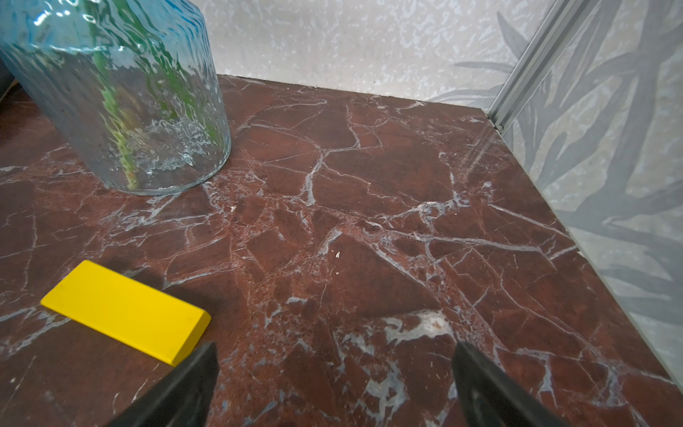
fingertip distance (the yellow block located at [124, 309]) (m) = 0.143
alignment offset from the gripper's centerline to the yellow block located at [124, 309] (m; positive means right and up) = (-0.132, -0.029)
